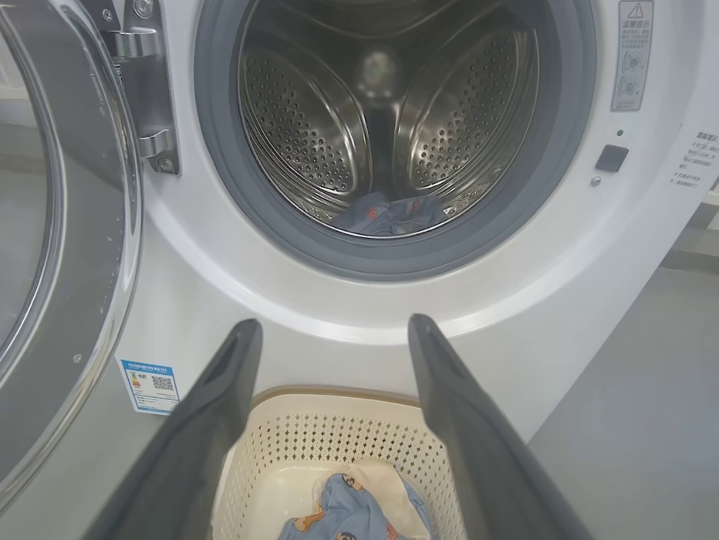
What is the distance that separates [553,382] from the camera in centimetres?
48.7

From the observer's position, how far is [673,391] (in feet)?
2.568

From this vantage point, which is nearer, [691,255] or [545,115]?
[545,115]

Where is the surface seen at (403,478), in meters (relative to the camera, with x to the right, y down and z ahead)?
(0.060, 0.290, 0.532)

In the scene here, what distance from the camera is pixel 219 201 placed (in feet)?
1.191

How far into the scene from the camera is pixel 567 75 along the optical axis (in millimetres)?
300

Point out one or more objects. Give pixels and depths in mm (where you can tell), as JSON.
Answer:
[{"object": "basket", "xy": [315, 443], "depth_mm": 521}, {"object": "drum", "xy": [315, 121]}, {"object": "blue garment", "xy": [393, 214]}]

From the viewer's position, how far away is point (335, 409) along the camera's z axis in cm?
49.4

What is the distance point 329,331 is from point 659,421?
0.685 meters

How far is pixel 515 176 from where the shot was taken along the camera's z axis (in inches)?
14.50

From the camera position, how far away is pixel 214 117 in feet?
1.055

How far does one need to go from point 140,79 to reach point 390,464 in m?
0.531

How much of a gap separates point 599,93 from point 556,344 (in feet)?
0.887

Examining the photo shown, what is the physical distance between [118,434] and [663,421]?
93.2cm

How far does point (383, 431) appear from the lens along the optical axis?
516mm

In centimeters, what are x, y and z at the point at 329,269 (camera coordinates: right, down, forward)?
(-3.2, 0.0, 40.6)

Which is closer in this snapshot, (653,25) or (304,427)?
(653,25)

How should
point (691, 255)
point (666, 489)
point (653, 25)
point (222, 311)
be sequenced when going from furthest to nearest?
point (691, 255)
point (666, 489)
point (222, 311)
point (653, 25)
